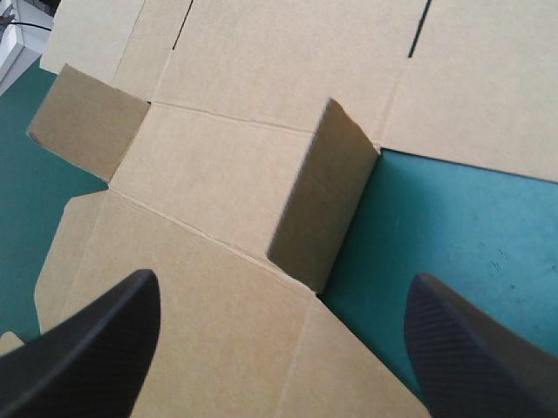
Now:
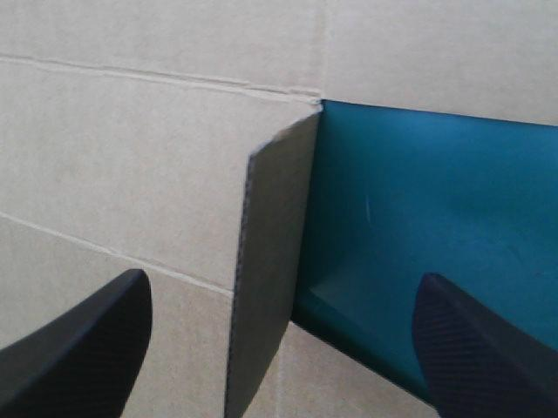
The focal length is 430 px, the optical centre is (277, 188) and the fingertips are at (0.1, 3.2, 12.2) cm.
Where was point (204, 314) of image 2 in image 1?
[255, 290]
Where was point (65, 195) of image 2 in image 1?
[192, 195]
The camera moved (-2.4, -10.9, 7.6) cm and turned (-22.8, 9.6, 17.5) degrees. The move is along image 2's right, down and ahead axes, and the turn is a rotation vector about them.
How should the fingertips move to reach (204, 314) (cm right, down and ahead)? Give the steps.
In image 1: (255, 290)
Lens distortion: small
Without the rotation = (255, 290) rotated by (22.8, -9.6, -17.5) degrees = (188, 132)
Parallax in y = 132 - 314 = -182 px
Pixels from centre = 132 - 188 = -56 px
Depth = (focal length * move down - pixels from centre * move ahead) / parallax = (430 * (-10.9) - (-56) * 7.6) / (-182) = (-4687 - (-425.6)) / (-182) = -4261.4 / (-182) = 23.4 cm
Right of the camera = (x - centre x) * depth / focal length = (204 - 277) * 23.4 / 430 = -4.0 cm
Down from the camera = (y - centre y) * depth / focal length = (314 - 188) * 23.4 / 430 = 6.9 cm
From the fingertips = (right, down, depth) - fingertips = (-4.0, 6.9, 23.4) - (0.1, 3.2, 12.2) = (-4.1, 3.7, 11.2) cm
If I closed now, would that point be between the fingertips? no
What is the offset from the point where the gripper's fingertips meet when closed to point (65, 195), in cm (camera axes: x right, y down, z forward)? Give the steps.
In image 1: (192, 195)
Lens distortion: small
Without the rotation = (192, 195) rotated by (22.8, -9.6, -17.5) degrees = (85, 55)
Parallax in y = 55 - 195 = -140 px
Pixels from centre = 55 - 188 = -133 px
Depth = (focal length * move down - pixels from centre * move ahead) / parallax = (430 * (-10.9) - (-133) * 7.6) / (-140) = (-4687 - (-1010.8)) / (-140) = -3676.2 / (-140) = 26.3 cm
Right of the camera: about -12.8 cm
Down from the camera: about 0.4 cm
From the fingertips = (right, down, depth) - fingertips = (-12.8, 0.4, 26.3) - (0.1, 3.2, 12.2) = (-12.9, -2.8, 14.1) cm
If I closed now, would that point be between the fingertips? no
